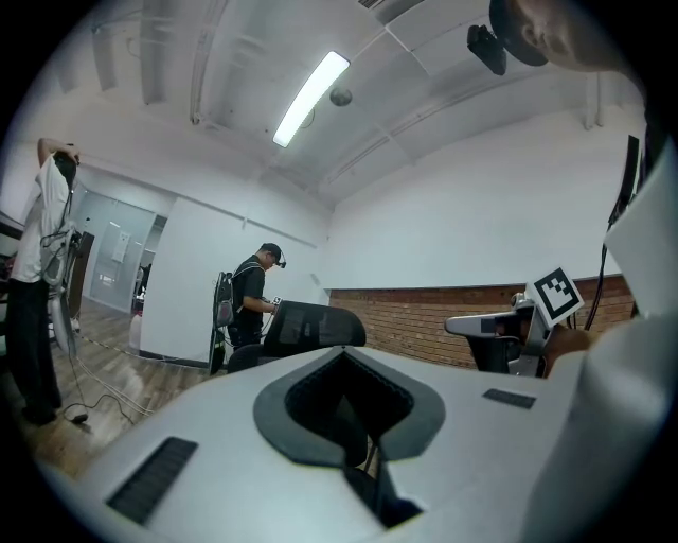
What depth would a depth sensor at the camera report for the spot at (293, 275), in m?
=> About 2.47 metres.
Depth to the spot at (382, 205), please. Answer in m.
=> About 2.02 metres.
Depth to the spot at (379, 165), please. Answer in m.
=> About 1.98 metres.
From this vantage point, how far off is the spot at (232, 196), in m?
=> About 1.91 metres.
